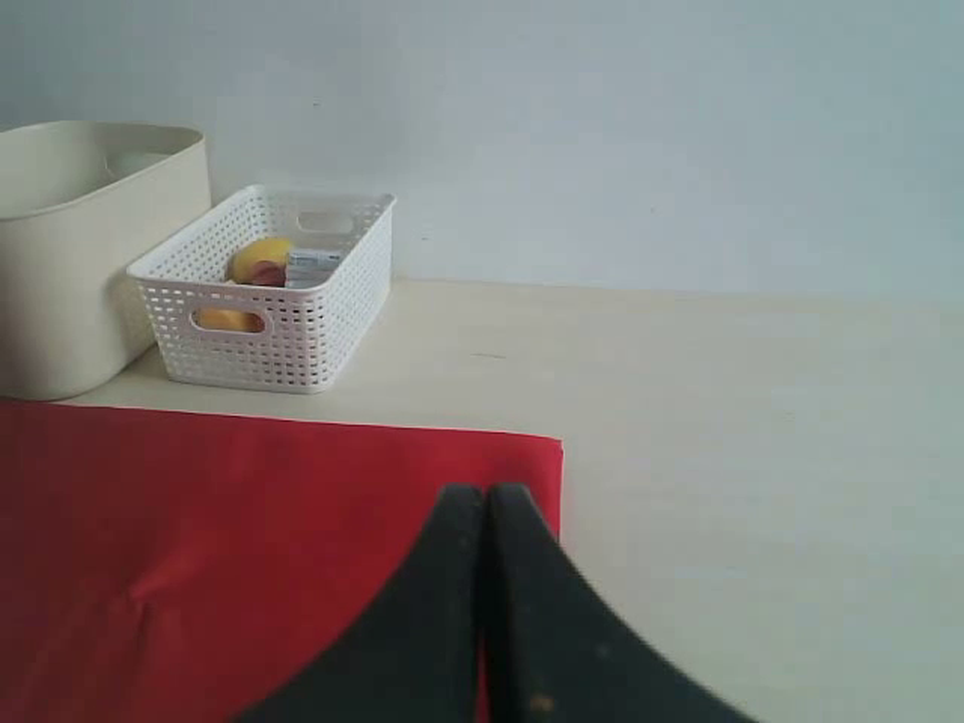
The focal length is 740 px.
Turned upside down by a half turn, would the image show the white basket located at (317, 324) in its left half?
Answer: no
To centre the white basket located at (317, 324) in the photo, should the camera be panned left or right?
Answer: left
